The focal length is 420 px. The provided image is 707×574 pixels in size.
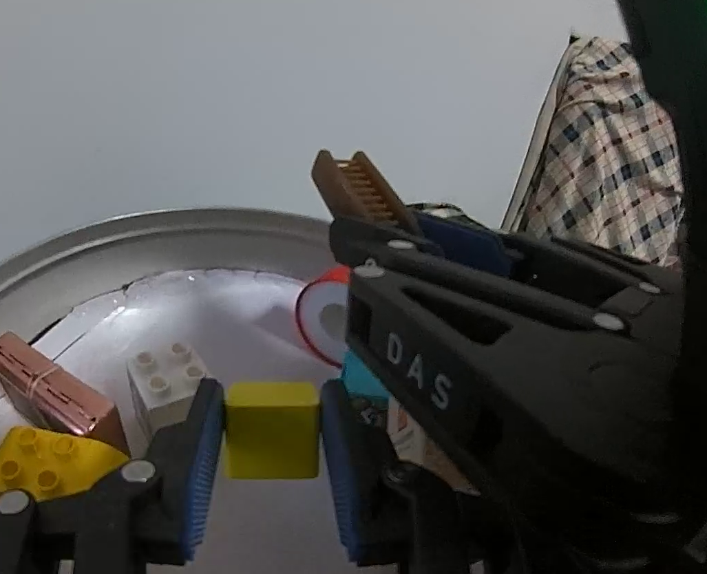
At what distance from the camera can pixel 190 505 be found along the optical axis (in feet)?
0.222

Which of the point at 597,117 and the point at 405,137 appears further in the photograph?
the point at 597,117

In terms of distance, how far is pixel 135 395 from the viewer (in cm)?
15.5

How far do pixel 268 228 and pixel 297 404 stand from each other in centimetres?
17.2

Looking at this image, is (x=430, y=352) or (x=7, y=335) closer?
(x=430, y=352)

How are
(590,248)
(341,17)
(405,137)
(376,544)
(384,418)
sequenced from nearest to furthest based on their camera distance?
(376,544)
(590,248)
(384,418)
(341,17)
(405,137)

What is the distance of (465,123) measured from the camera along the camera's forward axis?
1.571 feet

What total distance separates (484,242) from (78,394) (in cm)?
15.9

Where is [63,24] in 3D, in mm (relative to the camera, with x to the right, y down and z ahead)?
(-179, -177, 187)

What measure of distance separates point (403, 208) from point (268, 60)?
0.695 feet

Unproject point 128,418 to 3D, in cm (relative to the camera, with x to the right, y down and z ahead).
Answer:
(-10.5, 6.4, 17.4)

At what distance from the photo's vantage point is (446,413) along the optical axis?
2.55 inches

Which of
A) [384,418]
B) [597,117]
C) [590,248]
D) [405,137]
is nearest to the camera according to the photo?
[590,248]

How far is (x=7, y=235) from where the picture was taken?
22.9cm

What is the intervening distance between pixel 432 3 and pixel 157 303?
0.386 metres

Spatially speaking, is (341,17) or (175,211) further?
(341,17)

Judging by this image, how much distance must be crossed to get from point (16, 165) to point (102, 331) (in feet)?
0.456

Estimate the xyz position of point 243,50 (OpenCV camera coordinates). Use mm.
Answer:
(-77, -182, 278)

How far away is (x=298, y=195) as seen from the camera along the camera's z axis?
0.382 meters

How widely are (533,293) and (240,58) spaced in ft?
0.945

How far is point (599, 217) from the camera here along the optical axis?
1.887ft

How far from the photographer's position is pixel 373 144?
1.340 ft

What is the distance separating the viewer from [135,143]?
0.866 feet
